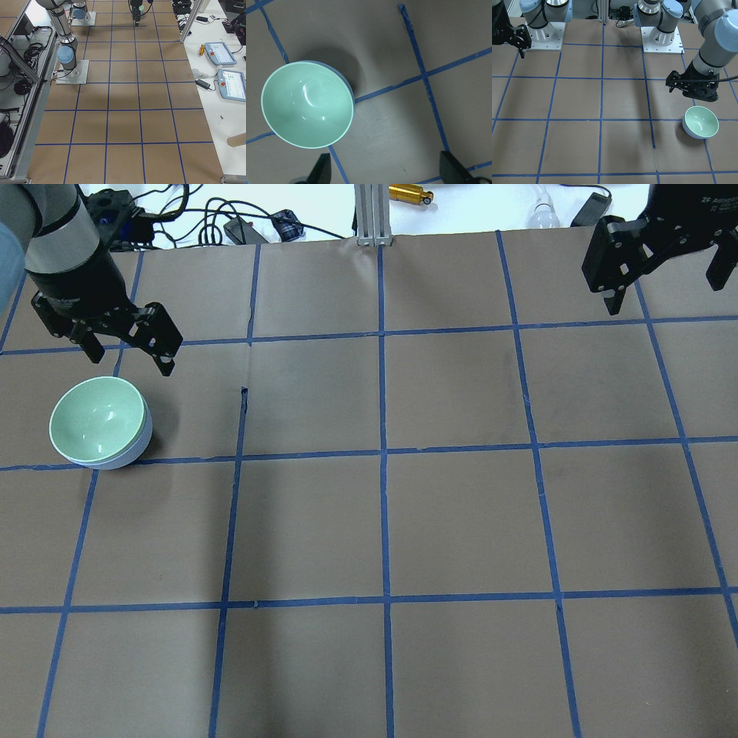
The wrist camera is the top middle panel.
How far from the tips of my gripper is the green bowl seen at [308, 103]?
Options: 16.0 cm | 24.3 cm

24.3 cm

